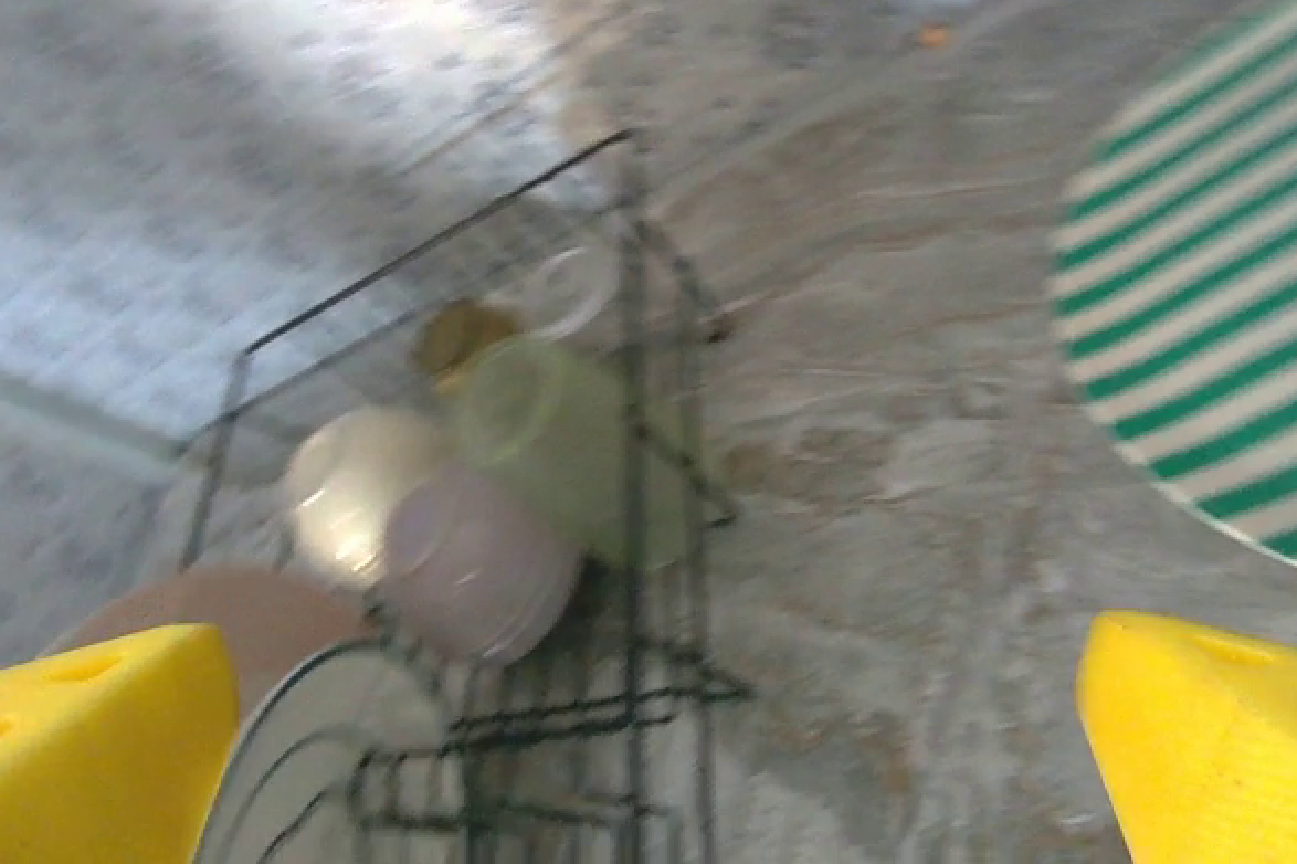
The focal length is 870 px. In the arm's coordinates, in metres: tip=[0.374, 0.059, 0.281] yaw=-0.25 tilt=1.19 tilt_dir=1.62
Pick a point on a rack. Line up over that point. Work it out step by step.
Rack: pixel (635, 469)
Spot straight below the gripper: (1183, 861)
Offset right in the picture ≈ -0.133 m
Offset up in the picture ≈ 0.137 m
Picture right, in the arm's axes = (cos(yaw), sin(yaw)) = (cos(-0.25), sin(-0.25)) = (0.969, -0.247)
Picture up, in the arm's axes = (-sin(yaw), cos(yaw)) = (0.247, 0.969)
Move = offset right × picture right + offset up × picture up = -0.133 × (0.969, -0.247) + 0.137 × (0.247, 0.969) = (-0.095, 0.166) m
Target = tip + move = (0.374, 0.059) + (-0.095, 0.166) = (0.279, 0.225) m
Distance to move = √((-0.095)² + 0.166²) = 0.191 m
Lined up to begin with (within 0.02 m)? 0.191 ≥ 0.02, so no
